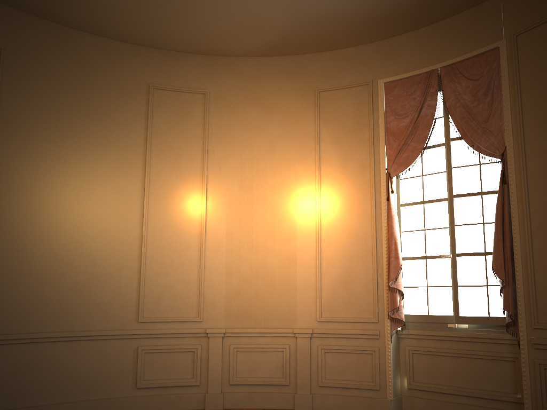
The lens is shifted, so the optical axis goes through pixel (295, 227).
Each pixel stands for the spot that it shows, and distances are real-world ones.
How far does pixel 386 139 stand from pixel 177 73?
105 inches

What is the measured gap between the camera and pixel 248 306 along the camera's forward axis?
18.2 feet

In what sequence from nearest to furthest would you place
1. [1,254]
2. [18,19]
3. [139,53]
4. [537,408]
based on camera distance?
[537,408] < [1,254] < [18,19] < [139,53]

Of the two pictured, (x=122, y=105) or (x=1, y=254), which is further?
(x=122, y=105)

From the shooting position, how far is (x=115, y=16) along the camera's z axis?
16.9 ft

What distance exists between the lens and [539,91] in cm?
435

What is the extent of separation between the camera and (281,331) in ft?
17.8

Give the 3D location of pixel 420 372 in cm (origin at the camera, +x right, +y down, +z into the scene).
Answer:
(135, 158, 513)

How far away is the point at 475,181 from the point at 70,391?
4.73 metres

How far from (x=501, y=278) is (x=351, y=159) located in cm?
214

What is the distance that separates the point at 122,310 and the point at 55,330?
67 cm

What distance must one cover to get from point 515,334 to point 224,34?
4.50m

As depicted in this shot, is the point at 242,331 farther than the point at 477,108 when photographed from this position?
Yes

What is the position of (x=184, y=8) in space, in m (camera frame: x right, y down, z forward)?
(-1.17, -2.31, 5.01)

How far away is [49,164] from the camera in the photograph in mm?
5056

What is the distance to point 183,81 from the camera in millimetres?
5844

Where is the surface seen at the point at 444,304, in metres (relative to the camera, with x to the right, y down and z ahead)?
(1.59, 0.83, 5.04)

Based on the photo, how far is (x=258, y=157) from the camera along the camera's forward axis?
19.1 ft

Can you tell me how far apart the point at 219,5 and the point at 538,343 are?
14.7 ft

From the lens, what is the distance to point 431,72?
5.22m

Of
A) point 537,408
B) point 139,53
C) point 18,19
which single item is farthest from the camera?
point 139,53

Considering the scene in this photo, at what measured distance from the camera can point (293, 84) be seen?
5905mm

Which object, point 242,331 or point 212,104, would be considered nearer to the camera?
point 242,331
